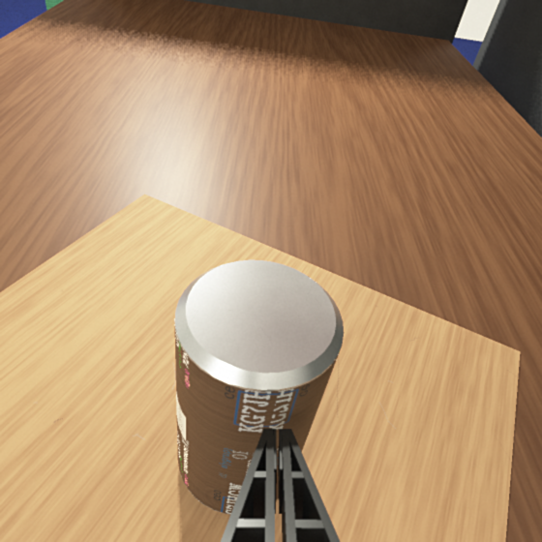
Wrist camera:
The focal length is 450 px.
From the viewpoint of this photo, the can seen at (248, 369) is 0.151 metres away.
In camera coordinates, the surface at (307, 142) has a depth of 0.559 metres.
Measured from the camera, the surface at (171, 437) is 0.256 metres away.
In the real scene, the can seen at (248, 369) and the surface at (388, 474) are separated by 0.154 metres, point to point.
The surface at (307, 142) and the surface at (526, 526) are 0.444 metres apart.
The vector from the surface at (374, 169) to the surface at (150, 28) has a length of 0.556 metres.
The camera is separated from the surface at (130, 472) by 0.239 metres.
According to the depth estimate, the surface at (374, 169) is 0.529 metres from the camera.
